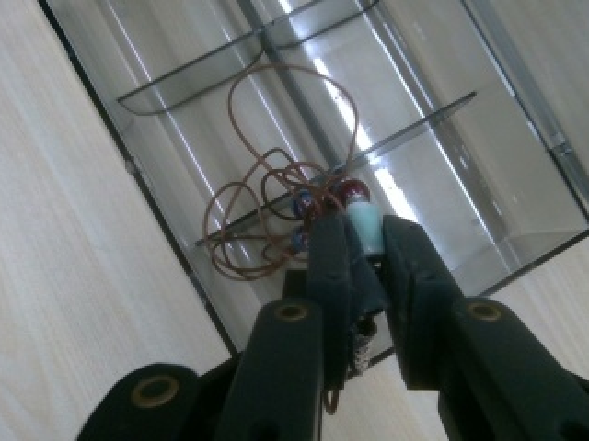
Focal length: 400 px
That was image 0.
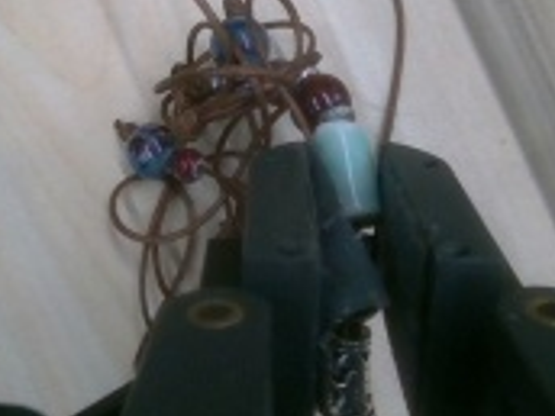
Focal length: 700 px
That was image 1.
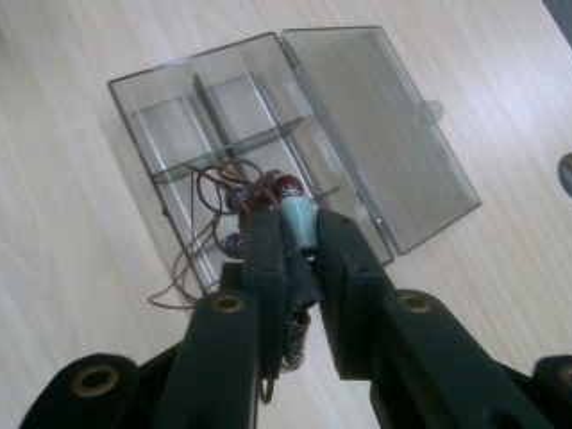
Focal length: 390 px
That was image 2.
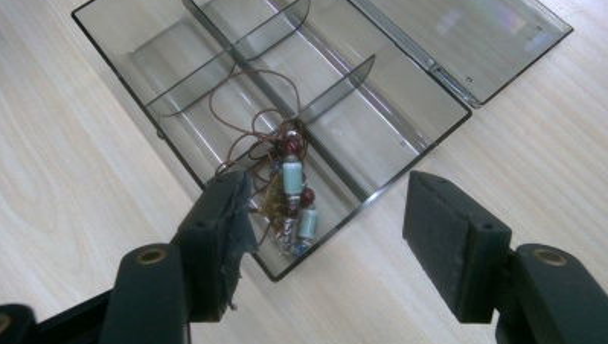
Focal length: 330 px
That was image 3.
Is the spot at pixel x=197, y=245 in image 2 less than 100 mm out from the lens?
no
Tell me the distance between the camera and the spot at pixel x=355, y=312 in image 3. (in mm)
~179 mm
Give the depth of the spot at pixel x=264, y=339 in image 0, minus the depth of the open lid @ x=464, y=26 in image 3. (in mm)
-159 mm
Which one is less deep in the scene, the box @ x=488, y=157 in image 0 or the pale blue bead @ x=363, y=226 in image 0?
the pale blue bead
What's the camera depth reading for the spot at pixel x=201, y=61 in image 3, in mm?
~218 mm
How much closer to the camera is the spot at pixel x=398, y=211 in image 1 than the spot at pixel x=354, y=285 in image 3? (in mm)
95 mm
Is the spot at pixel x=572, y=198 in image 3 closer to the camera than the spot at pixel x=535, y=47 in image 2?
yes
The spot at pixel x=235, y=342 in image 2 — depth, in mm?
~61 mm
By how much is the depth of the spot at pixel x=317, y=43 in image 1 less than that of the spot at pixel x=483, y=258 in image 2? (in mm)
201 mm
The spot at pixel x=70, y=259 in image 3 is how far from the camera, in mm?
~185 mm
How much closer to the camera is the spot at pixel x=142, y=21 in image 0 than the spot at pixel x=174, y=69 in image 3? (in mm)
43 mm
